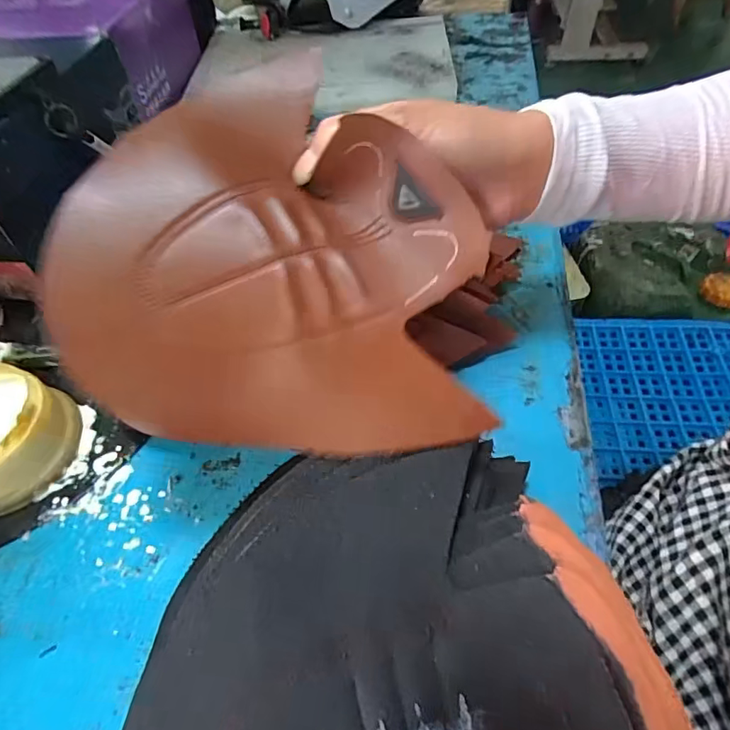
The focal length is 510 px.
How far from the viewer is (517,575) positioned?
0.640 feet

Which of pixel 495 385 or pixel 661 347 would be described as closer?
pixel 495 385

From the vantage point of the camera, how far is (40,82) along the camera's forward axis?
0.362 m

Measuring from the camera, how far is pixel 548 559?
0.651ft

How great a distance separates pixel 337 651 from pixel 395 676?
0.022m

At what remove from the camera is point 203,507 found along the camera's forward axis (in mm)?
282

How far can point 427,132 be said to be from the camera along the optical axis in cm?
22.5

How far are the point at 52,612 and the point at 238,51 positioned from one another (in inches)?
25.67

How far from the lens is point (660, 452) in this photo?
728 mm

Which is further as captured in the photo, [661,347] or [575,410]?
[661,347]

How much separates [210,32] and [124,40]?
217 millimetres

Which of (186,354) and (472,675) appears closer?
(472,675)

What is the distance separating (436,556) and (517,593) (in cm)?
3.3

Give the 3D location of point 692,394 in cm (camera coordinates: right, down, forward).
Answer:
(50.3, 4.5, 78.3)

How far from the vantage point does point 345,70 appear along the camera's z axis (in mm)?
578

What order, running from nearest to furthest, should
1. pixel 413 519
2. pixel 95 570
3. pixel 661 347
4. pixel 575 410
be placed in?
pixel 413 519 < pixel 95 570 < pixel 575 410 < pixel 661 347

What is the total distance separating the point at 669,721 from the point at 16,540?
30.7 cm

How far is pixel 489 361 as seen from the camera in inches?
13.09

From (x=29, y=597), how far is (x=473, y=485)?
0.229 meters

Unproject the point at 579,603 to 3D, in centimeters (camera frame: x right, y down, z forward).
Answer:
(7.9, 8.7, 18.7)

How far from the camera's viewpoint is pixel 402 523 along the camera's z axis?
0.209 meters

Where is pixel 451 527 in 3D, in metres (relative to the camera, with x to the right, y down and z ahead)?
(0.036, 0.067, 0.211)

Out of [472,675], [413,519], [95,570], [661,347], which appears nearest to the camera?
[472,675]
